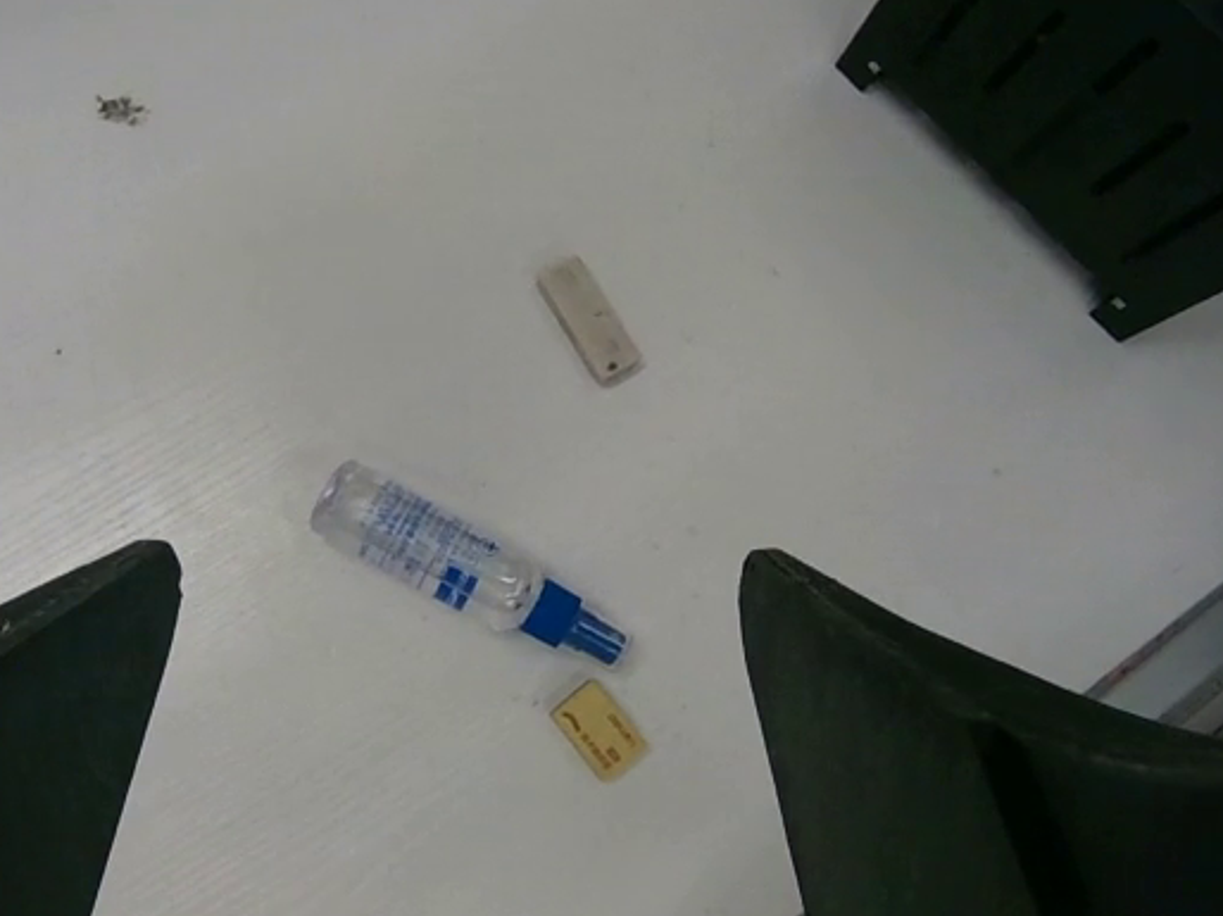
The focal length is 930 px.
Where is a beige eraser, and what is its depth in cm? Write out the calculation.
Position in the image: (600, 729)
Edge pixels: (571, 693), (630, 768)
Apparent size = √((630 - 571)² + (768 - 693)²) = 95 px
Real size ≈ 3.5 cm
Distance from the camera = focal length × real size / apparent size = 930 × 3.5 / 95 = 34.3 cm
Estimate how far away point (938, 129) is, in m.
0.45
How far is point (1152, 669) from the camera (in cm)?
38.8
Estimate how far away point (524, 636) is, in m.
0.37
